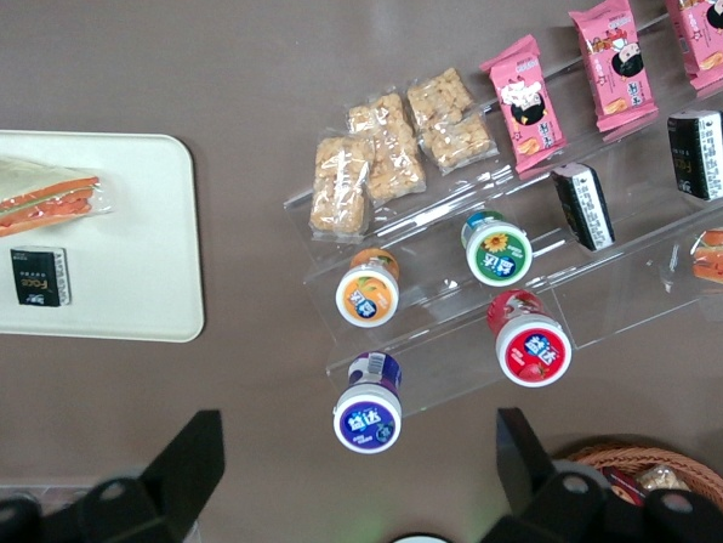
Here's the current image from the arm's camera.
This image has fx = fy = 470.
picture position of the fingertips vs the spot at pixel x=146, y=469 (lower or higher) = Higher.
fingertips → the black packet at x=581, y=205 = 328 mm.
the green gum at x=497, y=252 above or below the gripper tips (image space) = Above.
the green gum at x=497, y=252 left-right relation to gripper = Right.
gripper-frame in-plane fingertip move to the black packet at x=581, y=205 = 175 mm right and 61 mm up.
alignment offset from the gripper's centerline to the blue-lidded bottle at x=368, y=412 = 12 mm left and 101 mm down.
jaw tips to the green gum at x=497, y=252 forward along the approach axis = 248 mm.
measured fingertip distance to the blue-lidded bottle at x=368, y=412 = 229 mm.
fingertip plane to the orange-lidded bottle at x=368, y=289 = 255 mm.
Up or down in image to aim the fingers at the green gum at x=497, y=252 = Up.
